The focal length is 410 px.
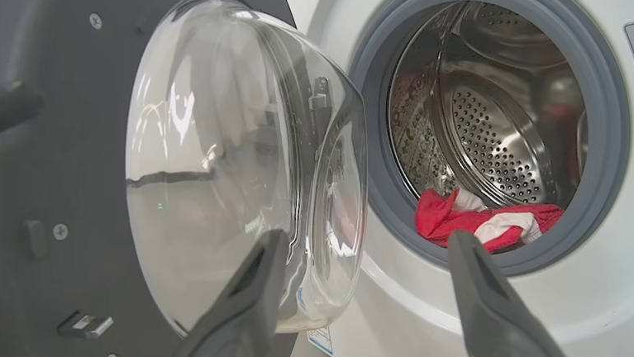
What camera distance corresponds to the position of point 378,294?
556mm

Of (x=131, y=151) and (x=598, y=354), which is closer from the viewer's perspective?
(x=131, y=151)

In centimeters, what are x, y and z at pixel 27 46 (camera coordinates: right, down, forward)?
(-11.7, -5.3, 17.7)

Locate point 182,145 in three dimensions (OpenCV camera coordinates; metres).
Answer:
(-0.076, -0.018, 0.240)

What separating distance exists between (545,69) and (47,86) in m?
0.688

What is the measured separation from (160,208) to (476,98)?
68.3 centimetres

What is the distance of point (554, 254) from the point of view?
36.8 centimetres

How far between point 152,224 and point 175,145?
0.046 metres

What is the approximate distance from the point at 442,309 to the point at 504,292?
465 mm

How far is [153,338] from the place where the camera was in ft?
0.752

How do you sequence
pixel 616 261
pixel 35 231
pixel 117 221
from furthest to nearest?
pixel 616 261
pixel 117 221
pixel 35 231

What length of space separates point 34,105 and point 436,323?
1.546ft

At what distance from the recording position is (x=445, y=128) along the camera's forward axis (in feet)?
2.707

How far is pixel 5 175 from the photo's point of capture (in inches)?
6.44

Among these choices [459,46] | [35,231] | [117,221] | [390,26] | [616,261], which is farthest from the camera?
[459,46]

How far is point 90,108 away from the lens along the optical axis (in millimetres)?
201

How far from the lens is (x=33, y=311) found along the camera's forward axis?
0.169 meters

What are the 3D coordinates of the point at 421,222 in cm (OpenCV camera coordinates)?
(13.5, 5.6, 51.1)

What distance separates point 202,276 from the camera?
247mm

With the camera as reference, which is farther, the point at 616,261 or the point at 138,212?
the point at 616,261

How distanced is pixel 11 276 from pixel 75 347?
1.76 inches

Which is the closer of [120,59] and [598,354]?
[120,59]

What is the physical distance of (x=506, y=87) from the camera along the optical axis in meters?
0.710
